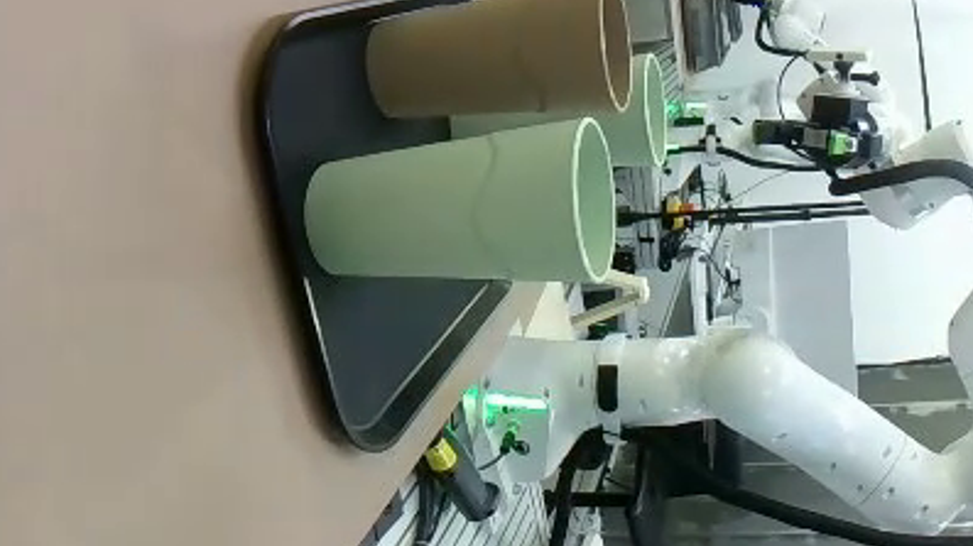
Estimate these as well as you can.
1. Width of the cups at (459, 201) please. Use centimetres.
7
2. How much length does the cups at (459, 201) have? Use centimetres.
17
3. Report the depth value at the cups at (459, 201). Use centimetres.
43
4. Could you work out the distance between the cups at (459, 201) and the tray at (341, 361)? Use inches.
6
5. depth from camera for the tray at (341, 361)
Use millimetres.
520
